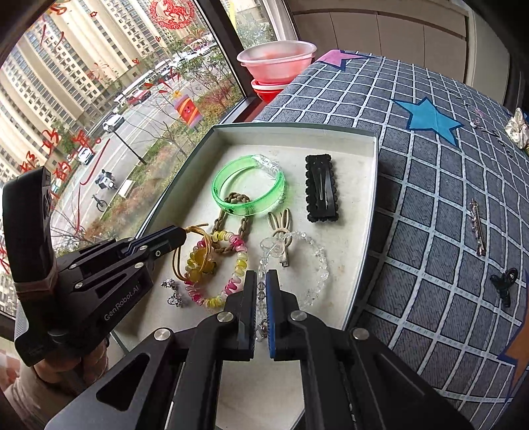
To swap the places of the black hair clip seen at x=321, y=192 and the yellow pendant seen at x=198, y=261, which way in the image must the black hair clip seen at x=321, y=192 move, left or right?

Left

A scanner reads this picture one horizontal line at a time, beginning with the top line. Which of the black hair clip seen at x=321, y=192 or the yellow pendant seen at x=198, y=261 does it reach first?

The black hair clip

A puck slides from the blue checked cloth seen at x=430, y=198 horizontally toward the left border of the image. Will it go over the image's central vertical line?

Yes

